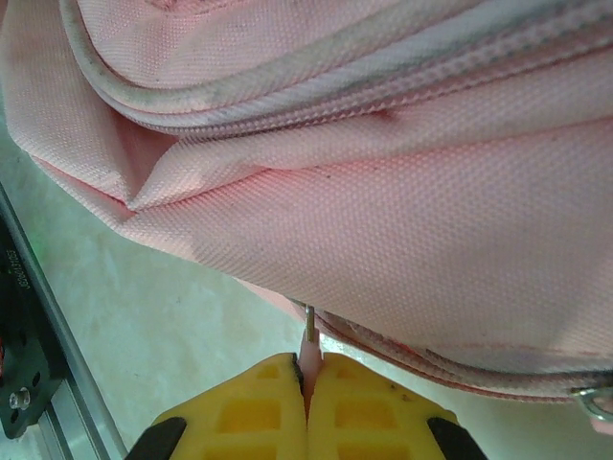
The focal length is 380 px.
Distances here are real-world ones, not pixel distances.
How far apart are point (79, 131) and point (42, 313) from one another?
0.238m

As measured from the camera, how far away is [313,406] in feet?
0.219

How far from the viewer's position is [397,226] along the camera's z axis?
66mm

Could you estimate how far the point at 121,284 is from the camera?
0.726 feet

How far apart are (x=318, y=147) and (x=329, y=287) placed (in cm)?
2.7

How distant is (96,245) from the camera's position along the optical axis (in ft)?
0.786

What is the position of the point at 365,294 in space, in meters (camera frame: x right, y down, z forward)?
(0.011, 0.011, 0.070)

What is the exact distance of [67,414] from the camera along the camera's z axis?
236 millimetres

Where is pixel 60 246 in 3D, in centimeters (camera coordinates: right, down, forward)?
(-17.3, 0.9, 26.2)

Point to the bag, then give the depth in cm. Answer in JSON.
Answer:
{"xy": [383, 220], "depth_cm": 6.7}

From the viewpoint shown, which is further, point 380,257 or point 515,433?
point 515,433

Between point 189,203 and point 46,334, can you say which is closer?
point 189,203

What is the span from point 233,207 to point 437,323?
45mm

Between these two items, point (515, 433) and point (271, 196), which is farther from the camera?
point (515, 433)

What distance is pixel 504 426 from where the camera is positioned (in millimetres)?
115

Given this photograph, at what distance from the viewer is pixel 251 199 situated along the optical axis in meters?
0.076

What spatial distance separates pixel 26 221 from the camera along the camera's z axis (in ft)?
0.964

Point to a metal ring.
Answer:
[594, 402]

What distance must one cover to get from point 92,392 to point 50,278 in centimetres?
9.2
